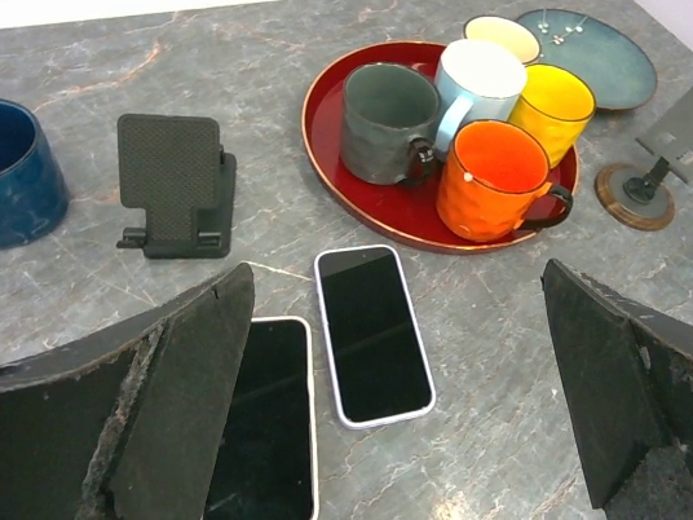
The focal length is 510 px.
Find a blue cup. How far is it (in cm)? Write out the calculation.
Position in the image: (25, 189)
Opposite edges: (25, 109), (25, 243)
Size in pixels = 243 - 109 = 134 px
Actual size ≈ 10.6 cm
Depth = focal length · actual size / size in pixels = 510 · 10.6 / 134 = 40.3 cm
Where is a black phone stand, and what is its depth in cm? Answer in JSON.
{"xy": [177, 173], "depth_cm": 36.6}
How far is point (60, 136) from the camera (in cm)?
47.6
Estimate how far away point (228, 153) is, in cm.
49.1
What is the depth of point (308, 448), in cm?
34.8
